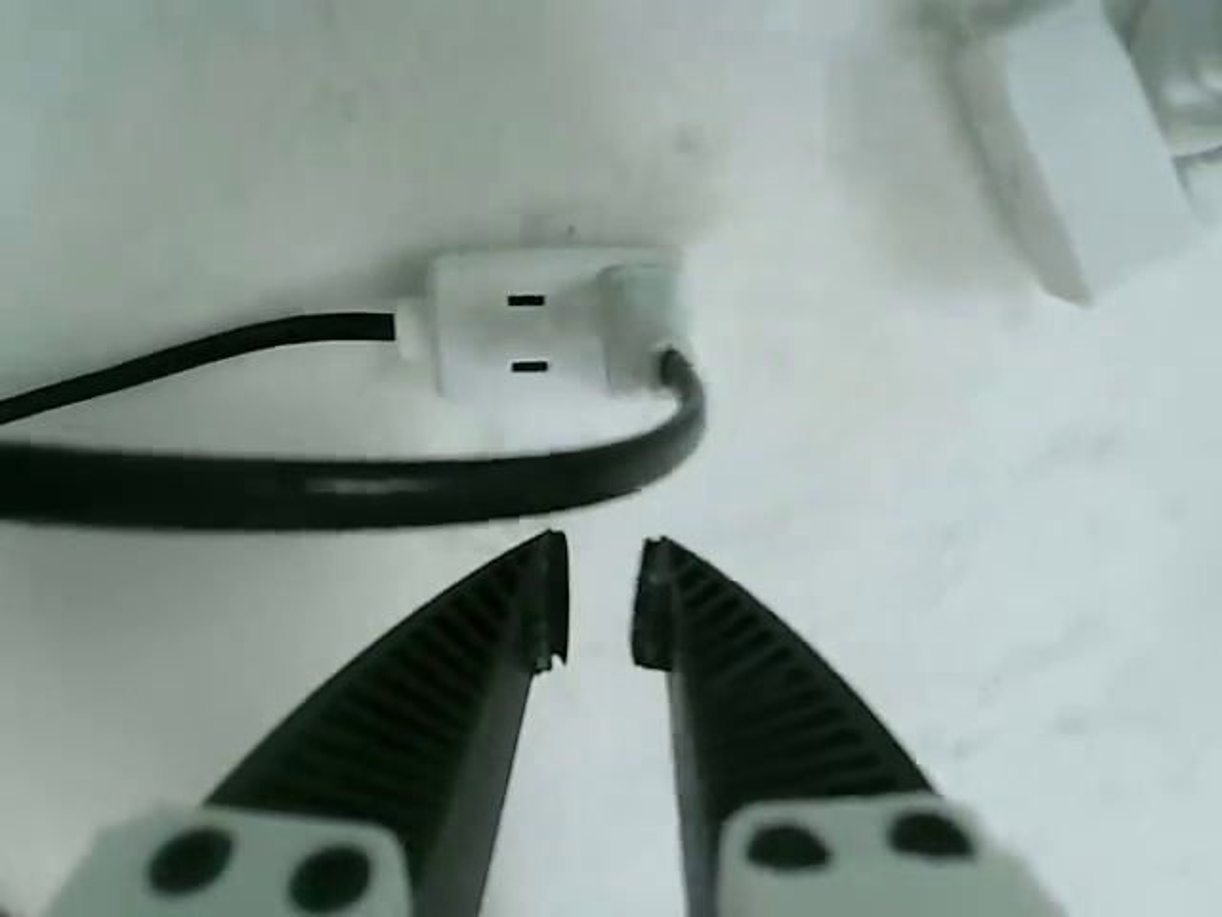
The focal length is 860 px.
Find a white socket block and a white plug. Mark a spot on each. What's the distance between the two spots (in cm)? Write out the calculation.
White socket block: at (1079, 163), depth ≈ 14.7 cm
White plug: at (524, 323), depth ≈ 17.1 cm
Difference across the image ≈ 9.9 cm
Depth difference = 17.1 − 14.7 = 2.4 cm
Distance = √(difference across the image² + depth difference²) = √(9.9² + 2.4²) = 10.2 cm
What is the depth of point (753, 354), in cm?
17.9
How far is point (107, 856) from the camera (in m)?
0.072
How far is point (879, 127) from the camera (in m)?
0.168
